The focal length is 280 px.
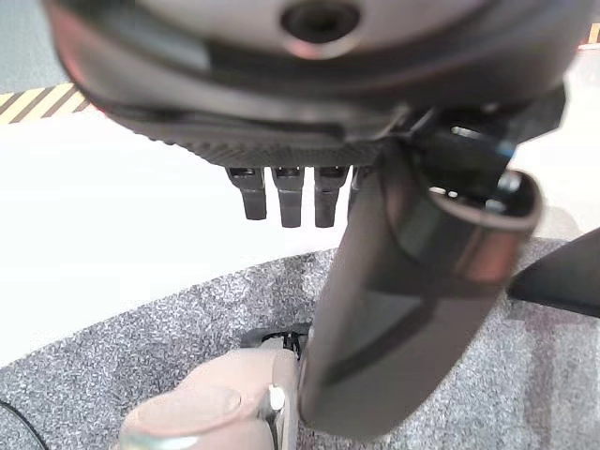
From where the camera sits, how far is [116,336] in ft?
1.521

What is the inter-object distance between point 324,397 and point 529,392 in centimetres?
67.1

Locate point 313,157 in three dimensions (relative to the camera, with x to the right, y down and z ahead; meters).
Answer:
(0.000, -0.021, 0.076)

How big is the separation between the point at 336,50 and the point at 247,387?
210mm

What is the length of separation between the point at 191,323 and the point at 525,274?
0.634 m

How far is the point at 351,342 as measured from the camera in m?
0.064

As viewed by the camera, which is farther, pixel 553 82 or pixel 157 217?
pixel 157 217

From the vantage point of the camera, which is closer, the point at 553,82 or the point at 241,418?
the point at 553,82

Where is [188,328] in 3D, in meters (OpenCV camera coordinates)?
(-0.212, 0.157, 0.481)

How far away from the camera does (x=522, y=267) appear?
601mm

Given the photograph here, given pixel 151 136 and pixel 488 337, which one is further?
pixel 488 337

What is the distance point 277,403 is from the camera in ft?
0.655

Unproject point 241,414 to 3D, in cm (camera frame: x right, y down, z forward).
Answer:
(-4.2, 10.4, 16.4)

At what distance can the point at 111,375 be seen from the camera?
1.459 feet

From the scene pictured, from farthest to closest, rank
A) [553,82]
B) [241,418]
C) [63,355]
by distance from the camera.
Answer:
[63,355]
[241,418]
[553,82]

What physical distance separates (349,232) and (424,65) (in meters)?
0.034

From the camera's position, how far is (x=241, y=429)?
0.506ft

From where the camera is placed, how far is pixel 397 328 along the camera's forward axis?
2.31 inches

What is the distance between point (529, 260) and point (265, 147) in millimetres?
720

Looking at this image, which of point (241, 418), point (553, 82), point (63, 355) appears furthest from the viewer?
point (63, 355)

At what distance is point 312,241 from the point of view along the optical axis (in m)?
0.540

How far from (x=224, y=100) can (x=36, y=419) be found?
61.7 centimetres

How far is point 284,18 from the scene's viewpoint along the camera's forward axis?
0.045 meters
